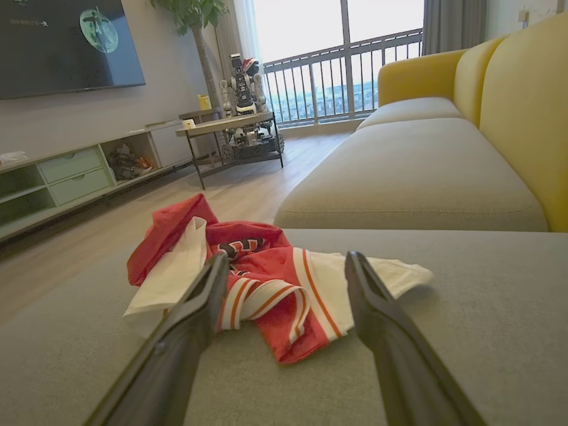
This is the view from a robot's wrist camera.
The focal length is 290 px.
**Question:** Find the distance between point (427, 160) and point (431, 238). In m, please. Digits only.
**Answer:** 0.48

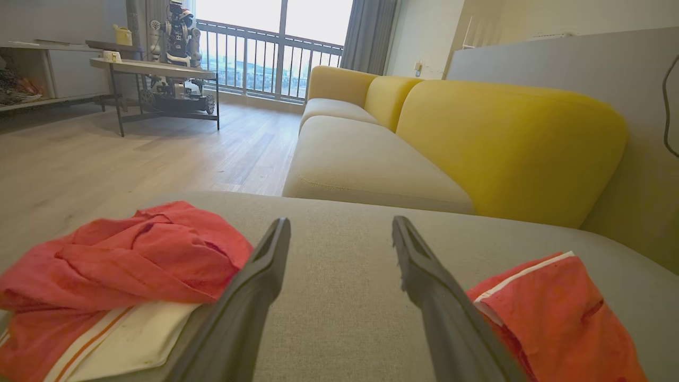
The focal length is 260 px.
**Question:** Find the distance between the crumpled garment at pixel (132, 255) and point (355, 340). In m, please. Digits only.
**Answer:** 0.22

